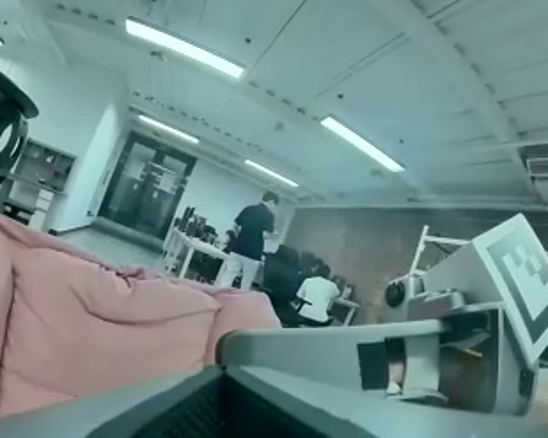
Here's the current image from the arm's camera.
The distance between the camera and the spot at (258, 424) comes out to 0.08 meters.
Of the spot at (7, 151) and the spot at (382, 197), the one nearer the lens is the spot at (7, 151).
The camera depth at the spot at (415, 89) is 2.48 meters.
